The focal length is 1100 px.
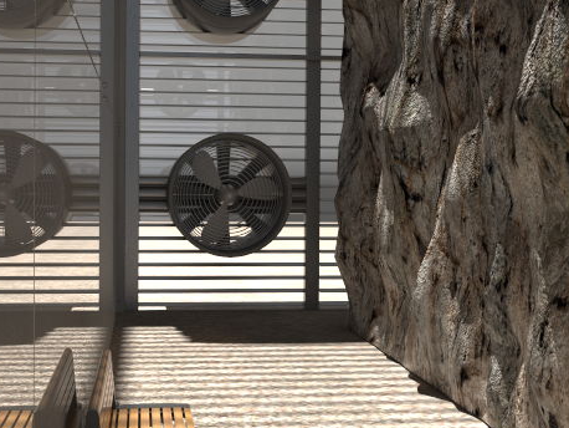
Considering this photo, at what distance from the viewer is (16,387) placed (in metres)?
2.81

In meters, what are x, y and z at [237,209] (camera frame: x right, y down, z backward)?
(-0.65, -0.06, -15.35)

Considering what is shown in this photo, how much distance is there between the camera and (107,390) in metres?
5.63

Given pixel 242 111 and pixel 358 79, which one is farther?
pixel 242 111

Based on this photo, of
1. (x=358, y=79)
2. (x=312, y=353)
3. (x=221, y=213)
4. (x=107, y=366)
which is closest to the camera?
(x=107, y=366)

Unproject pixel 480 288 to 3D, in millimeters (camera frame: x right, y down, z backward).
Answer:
(1532, 579, -8635)

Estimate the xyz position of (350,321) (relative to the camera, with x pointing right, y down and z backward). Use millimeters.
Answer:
(810, 1310, -13443)

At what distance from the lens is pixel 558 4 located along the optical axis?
6505 millimetres

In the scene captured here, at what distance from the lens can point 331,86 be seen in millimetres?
15857

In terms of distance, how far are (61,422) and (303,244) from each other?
11.5 m

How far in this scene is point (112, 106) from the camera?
11.6 meters

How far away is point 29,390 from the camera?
3121 mm

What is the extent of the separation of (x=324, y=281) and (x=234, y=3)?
4.19 metres

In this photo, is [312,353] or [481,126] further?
[312,353]

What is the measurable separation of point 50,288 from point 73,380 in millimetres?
1487

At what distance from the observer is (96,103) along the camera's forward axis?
7548 mm

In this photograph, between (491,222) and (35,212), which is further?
(491,222)

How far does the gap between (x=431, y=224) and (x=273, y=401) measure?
217 centimetres

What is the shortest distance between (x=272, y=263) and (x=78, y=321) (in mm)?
10184

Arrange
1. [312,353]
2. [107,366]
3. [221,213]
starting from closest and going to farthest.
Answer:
[107,366] < [312,353] < [221,213]

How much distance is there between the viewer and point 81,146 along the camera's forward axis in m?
5.72

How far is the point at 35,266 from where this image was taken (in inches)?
129

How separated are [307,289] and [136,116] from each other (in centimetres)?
344
